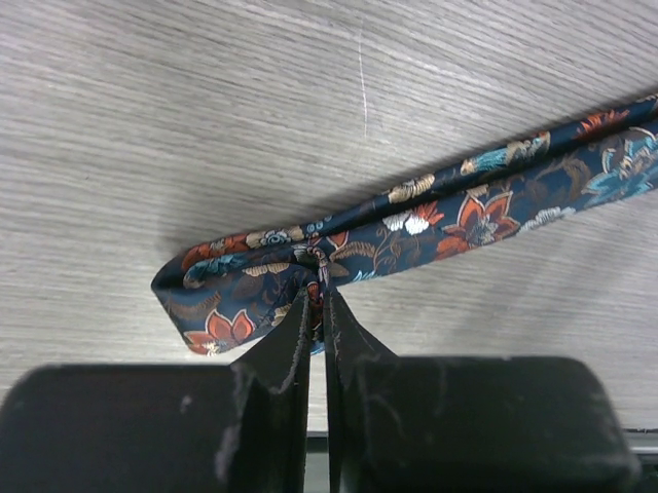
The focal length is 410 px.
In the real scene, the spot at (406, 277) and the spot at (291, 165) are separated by 3.2 inches, point to point.
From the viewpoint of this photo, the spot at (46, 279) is 6.1 inches away.
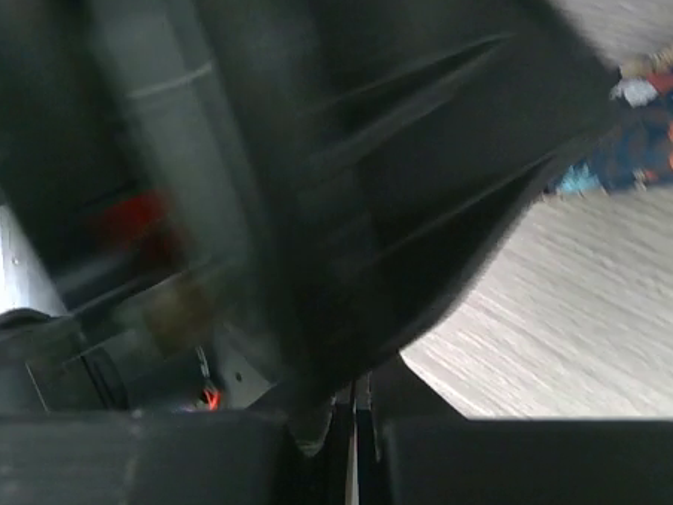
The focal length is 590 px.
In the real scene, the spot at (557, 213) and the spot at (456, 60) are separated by 5.7 inches, point to point.
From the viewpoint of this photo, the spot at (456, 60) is 3.1 inches away.
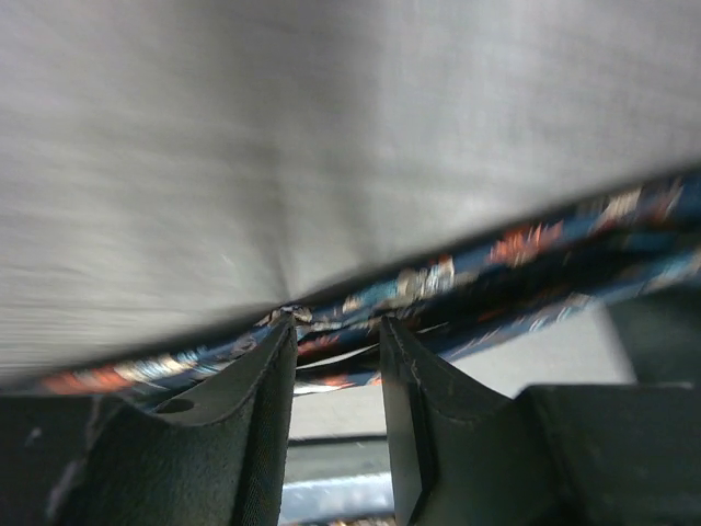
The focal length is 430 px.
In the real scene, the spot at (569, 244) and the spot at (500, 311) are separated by 1.3 inches, point to point.
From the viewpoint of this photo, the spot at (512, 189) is 4.4 inches away.
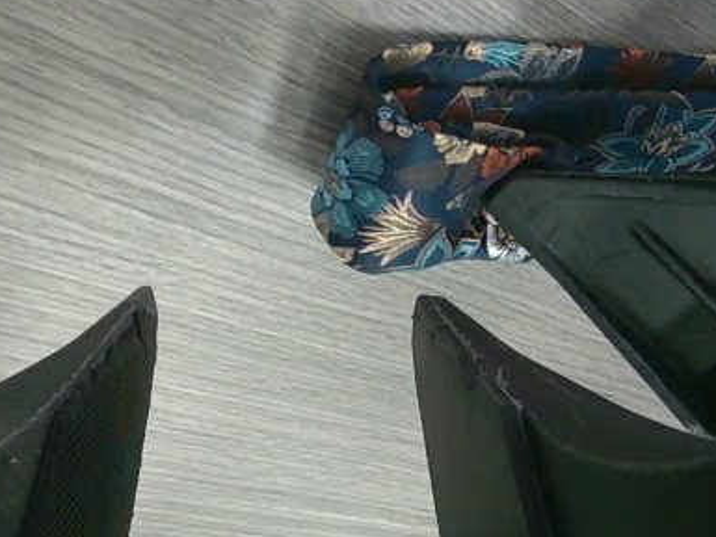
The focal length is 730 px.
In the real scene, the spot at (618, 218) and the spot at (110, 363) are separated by 5.1 inches, point to point.
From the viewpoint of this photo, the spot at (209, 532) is 11.0 inches away.
